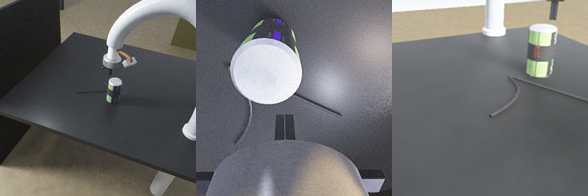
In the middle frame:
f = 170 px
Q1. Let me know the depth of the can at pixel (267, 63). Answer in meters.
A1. 0.147 meters

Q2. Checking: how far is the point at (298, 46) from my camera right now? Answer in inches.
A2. 10.3 inches

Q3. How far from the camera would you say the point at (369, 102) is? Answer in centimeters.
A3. 32.7 centimeters

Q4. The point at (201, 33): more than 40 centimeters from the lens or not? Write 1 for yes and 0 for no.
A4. 0

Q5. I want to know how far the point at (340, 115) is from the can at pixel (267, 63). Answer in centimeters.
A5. 22.7 centimeters

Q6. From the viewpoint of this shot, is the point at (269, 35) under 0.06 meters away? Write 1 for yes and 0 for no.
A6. 0

